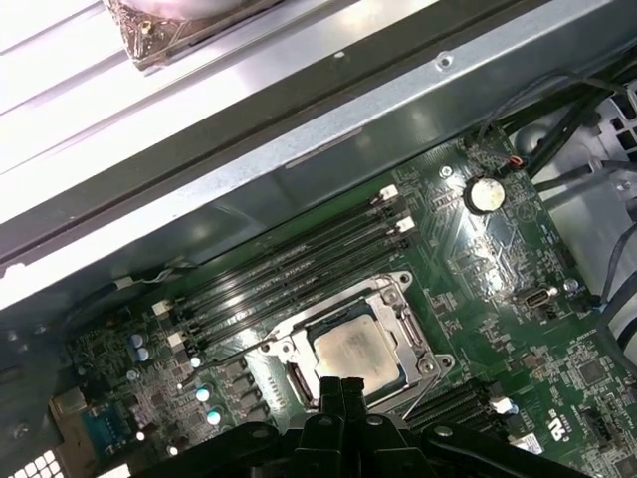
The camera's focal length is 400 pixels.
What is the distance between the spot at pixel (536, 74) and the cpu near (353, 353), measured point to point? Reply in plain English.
Just about 17.3 centimeters.
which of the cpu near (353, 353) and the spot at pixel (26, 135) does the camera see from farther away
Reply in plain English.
Farther: the spot at pixel (26, 135)
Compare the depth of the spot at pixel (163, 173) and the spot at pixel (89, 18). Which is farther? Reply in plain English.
Probably the spot at pixel (89, 18).
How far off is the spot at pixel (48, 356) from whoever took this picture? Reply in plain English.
I'd say 19.5 centimeters.
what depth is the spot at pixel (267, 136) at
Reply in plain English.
Roughly 9.4 centimeters from the viewpoint.
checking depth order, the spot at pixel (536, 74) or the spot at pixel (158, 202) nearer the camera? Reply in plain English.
The spot at pixel (158, 202), I think.
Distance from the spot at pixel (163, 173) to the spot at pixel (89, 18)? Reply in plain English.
Estimated: 26.6 centimeters.
